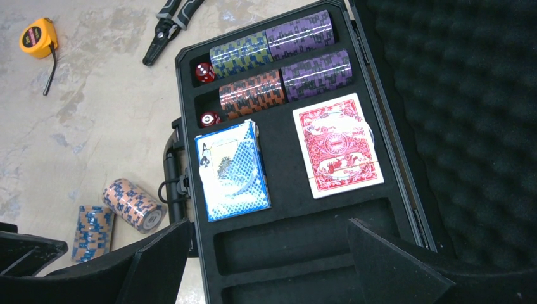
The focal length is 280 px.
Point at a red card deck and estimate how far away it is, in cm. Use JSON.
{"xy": [336, 139], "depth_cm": 25.9}
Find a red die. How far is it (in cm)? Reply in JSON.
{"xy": [206, 75], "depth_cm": 33.0}
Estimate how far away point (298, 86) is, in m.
0.276
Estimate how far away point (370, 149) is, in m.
0.250
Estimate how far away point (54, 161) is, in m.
0.417
